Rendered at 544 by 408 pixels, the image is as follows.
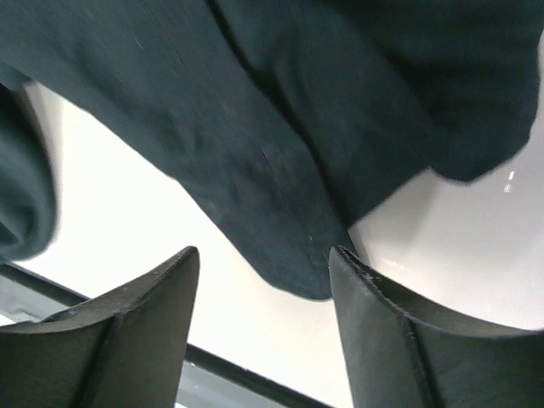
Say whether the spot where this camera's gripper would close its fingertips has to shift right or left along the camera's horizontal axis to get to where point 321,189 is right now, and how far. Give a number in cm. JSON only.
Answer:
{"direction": "right", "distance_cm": 2.5}

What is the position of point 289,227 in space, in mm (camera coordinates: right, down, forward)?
(9, 10, 162)

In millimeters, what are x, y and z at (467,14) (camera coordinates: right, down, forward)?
(54, -53, 91)

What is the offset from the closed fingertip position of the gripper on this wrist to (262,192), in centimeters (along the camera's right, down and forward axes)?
(-0.1, -2.7, 0.7)

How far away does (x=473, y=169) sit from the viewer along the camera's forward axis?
3.61 inches

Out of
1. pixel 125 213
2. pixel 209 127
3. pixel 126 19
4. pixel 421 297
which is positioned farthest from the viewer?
pixel 125 213

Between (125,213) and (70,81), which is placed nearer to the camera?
(70,81)

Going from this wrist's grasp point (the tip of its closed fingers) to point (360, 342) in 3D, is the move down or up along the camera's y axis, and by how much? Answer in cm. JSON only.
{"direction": "down", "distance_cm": 2.1}

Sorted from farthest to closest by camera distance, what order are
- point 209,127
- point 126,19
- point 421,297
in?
point 209,127 → point 126,19 → point 421,297

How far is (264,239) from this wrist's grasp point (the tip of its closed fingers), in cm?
2.4

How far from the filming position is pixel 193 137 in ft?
0.476

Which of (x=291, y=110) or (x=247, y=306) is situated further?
(x=247, y=306)

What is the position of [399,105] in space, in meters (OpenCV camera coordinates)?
(0.038, -0.030, 0.098)

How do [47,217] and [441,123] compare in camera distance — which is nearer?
[441,123]

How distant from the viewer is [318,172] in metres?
0.141

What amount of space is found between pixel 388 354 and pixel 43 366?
0.070 metres

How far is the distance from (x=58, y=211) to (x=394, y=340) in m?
0.251

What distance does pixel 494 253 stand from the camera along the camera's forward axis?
0.138 meters

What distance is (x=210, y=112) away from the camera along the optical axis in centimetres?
13.2

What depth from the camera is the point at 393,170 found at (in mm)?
130

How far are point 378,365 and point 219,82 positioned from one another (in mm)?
104

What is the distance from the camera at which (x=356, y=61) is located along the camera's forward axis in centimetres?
9.9

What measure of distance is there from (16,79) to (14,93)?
42 mm

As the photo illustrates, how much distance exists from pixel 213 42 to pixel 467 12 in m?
0.075

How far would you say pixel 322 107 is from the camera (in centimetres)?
12.1

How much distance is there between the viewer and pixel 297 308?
21.1 cm

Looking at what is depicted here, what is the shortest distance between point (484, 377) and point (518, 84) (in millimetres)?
76
